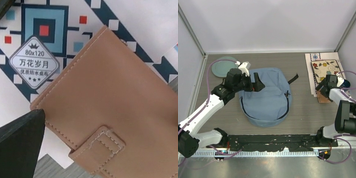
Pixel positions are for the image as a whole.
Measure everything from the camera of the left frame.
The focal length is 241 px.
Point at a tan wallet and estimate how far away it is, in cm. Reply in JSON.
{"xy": [108, 100], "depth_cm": 14.8}
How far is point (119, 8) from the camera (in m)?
0.154
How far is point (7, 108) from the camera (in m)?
0.179
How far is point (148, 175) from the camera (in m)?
0.157
